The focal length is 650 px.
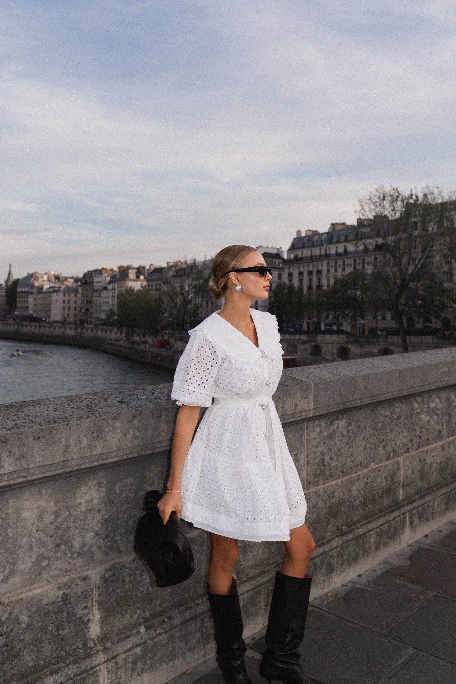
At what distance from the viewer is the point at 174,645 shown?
264 cm

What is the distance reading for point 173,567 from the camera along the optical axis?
2.21 metres

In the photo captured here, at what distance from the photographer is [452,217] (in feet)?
131

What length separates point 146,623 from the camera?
2561 millimetres

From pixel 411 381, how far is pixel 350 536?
1.00 metres

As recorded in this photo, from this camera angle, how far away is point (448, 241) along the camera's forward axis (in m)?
40.6

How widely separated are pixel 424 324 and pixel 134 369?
98.2 feet

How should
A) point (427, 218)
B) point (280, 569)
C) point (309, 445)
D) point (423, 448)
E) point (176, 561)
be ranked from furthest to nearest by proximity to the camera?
1. point (427, 218)
2. point (423, 448)
3. point (309, 445)
4. point (280, 569)
5. point (176, 561)

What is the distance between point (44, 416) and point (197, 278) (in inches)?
2765

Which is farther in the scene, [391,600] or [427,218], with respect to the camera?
[427,218]

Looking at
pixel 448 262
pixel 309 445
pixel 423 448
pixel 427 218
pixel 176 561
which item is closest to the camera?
pixel 176 561

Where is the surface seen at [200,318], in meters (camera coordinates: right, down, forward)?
(-3.15, -2.67, 75.02)

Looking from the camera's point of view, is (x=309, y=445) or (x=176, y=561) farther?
(x=309, y=445)

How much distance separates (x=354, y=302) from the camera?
65332 millimetres

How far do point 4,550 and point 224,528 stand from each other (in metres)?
0.76

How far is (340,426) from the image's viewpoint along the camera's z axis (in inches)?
135

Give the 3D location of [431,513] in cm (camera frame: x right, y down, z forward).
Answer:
(130, 109, 415)

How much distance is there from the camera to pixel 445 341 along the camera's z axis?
159 ft

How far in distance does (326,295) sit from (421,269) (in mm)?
27423

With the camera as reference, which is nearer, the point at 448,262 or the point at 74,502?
the point at 74,502

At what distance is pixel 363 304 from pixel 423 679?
197 ft

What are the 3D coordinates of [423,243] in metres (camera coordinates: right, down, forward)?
(11.74, -5.89, 38.82)

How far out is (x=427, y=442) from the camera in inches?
164
